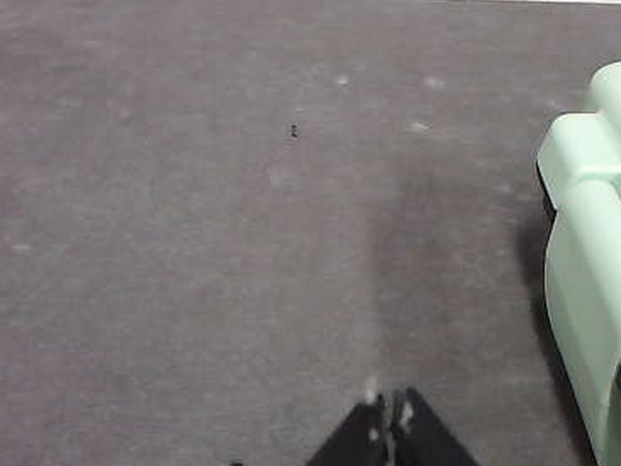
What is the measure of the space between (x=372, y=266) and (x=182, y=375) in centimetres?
10.0

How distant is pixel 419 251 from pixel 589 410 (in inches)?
5.16

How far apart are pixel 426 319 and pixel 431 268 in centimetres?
3.6

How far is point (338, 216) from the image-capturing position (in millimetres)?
383

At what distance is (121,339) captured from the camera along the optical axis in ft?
1.022

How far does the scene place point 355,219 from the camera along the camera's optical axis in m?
0.381

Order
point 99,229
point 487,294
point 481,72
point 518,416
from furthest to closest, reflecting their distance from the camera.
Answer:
point 481,72 > point 99,229 > point 487,294 > point 518,416

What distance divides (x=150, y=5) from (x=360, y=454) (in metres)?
0.610

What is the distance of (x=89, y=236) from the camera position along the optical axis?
37.0 cm

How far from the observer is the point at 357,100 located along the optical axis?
496mm

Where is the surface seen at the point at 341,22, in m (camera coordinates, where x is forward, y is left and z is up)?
(0.621, -0.025, 0.170)

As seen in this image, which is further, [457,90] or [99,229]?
[457,90]

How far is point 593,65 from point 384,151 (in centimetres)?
21.7

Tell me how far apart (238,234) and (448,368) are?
0.415ft

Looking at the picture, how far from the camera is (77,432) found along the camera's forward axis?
274mm

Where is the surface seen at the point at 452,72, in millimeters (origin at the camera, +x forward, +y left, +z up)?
(537, -100, 114)

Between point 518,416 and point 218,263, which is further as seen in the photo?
point 218,263

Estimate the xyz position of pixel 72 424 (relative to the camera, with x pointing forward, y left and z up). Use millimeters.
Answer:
(277, 81, -66)

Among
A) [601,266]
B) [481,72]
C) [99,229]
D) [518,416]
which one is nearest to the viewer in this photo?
[601,266]

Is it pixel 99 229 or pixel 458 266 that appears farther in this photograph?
pixel 99 229

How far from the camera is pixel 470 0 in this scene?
677mm

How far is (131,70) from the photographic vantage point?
532 mm

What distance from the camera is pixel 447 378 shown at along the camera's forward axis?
0.290 meters
